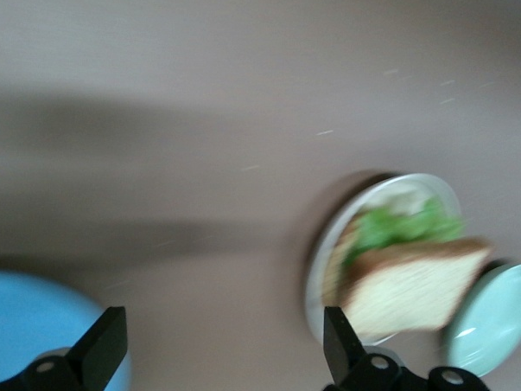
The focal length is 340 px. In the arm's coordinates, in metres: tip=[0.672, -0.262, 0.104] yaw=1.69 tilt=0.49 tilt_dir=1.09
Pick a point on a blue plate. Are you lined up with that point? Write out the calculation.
Blue plate: at (24, 317)
Spot straight below the gripper: (175, 222)
Offset right in the picture ≈ -0.110 m
Offset up in the picture ≈ -0.041 m
Picture right, in the arm's axes = (cos(yaw), sin(yaw)) = (cos(1.69), sin(1.69)) = (-0.119, 0.993)
Picture up, in the arm's axes = (-sin(yaw), cos(yaw)) = (-0.993, -0.119)
Move = offset right · picture right + offset up · picture up = -0.110 · (-0.119, 0.993) + (-0.041) · (-0.993, -0.119) = (0.054, -0.104) m
Goal = tip + move = (0.672, -0.262) + (0.054, -0.104) = (0.726, -0.366) m
Length of the move = √(0.054² + (-0.104)²) = 0.117 m
Lined up (within 0.02 m)? 0.117 ≥ 0.02, so no
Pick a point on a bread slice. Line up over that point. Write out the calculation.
Bread slice: at (410, 286)
Spot straight below the gripper: (175, 222)
Offset right in the picture ≈ 0.215 m
Offset up in the picture ≈ -0.097 m
Picture right, in the arm's axes = (cos(yaw), sin(yaw)) = (cos(1.69), sin(1.69)) = (-0.119, 0.993)
Picture up, in the arm's axes = (-sin(yaw), cos(yaw)) = (-0.993, -0.119)
Move = offset right · picture right + offset up · picture up = 0.215 · (-0.119, 0.993) + (-0.097) · (-0.993, -0.119) = (0.071, 0.225) m
Goal = tip + move = (0.672, -0.262) + (0.071, 0.225) = (0.743, -0.037) m
Length of the move = √(0.071² + 0.225²) = 0.236 m
Lined up to begin with (within 0.02 m)? 0.236 ≥ 0.02, so no
